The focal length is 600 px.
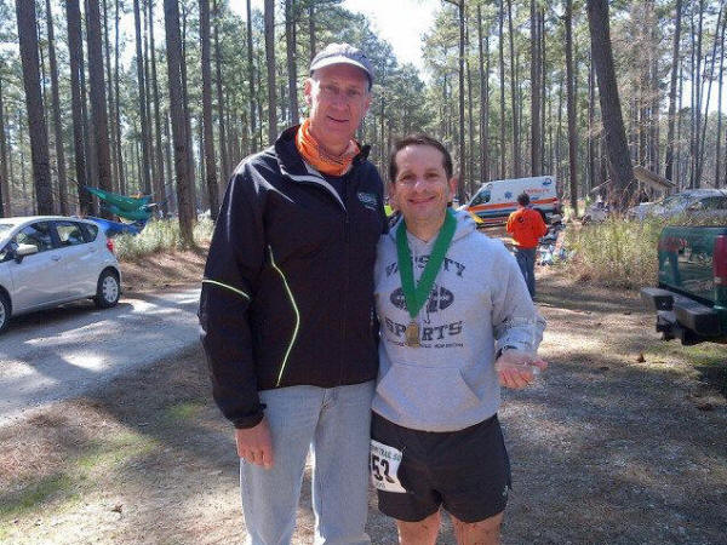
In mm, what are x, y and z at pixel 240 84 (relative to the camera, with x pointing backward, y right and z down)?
(-39094, -8080, -12378)

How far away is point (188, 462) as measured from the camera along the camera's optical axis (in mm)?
4238

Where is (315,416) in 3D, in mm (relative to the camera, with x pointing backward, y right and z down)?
(-2070, -167, 500)

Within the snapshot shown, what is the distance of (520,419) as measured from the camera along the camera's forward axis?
4840mm

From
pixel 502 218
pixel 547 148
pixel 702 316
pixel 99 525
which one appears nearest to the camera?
pixel 99 525

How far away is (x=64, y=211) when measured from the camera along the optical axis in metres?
27.9

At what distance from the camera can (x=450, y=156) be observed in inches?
88.0

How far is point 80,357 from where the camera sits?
7.06m

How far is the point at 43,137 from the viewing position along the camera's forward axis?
14.2 m

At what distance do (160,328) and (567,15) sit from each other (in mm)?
25155

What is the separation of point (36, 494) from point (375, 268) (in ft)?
10.0

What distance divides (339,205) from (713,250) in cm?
400

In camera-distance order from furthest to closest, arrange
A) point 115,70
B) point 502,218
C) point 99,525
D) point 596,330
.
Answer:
1. point 115,70
2. point 502,218
3. point 596,330
4. point 99,525

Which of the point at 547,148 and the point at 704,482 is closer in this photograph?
the point at 704,482

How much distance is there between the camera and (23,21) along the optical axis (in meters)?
13.4

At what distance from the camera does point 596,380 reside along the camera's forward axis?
579cm

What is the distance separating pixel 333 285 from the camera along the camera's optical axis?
6.55 ft

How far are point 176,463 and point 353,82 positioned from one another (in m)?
3.19

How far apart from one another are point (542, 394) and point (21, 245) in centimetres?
784

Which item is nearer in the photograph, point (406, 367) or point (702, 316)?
point (406, 367)

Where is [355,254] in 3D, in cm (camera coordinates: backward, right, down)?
(-204, -3, -6)

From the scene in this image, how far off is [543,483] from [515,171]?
124 feet

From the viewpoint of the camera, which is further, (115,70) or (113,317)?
(115,70)
